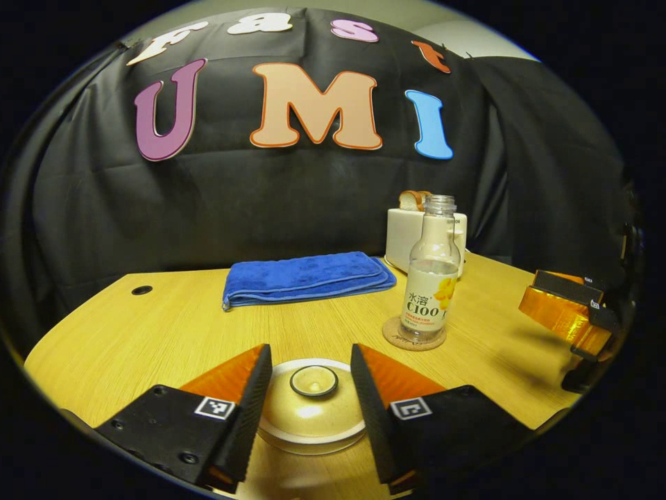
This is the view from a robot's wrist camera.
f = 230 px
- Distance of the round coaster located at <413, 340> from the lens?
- 0.240 m
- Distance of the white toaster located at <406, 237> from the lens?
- 0.497 m
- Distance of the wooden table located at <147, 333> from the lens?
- 0.219 m
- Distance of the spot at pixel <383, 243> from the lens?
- 0.629 m
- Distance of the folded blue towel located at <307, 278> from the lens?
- 0.426 m
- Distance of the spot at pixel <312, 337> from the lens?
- 0.268 m
